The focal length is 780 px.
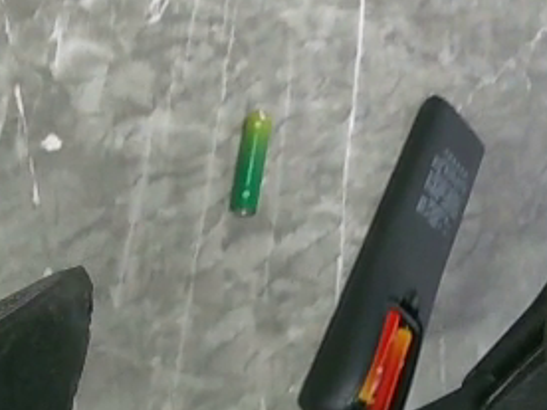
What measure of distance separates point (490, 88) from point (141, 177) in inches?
9.94

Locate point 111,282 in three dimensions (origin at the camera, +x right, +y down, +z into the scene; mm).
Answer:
(-56, 27, 277)

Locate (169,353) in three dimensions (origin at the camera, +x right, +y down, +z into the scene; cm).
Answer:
(-3.7, 5.4, 28.7)

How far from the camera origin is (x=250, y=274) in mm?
317

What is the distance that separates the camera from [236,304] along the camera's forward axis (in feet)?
1.016

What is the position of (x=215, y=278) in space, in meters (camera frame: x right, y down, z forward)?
(-0.022, 0.028, 0.305)

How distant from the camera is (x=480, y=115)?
17.61 inches

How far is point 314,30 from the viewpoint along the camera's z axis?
1.202 feet

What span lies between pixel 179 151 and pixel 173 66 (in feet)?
0.113

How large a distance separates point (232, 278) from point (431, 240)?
109 millimetres

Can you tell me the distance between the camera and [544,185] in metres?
0.483

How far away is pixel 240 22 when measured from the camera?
33.7 centimetres

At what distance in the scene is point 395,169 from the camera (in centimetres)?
38.4

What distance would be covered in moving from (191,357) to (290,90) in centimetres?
12.8

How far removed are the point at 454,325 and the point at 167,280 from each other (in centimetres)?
17.4

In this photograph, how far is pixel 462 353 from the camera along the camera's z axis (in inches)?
15.67

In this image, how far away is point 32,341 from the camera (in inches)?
4.97

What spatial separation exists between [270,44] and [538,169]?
0.726 ft
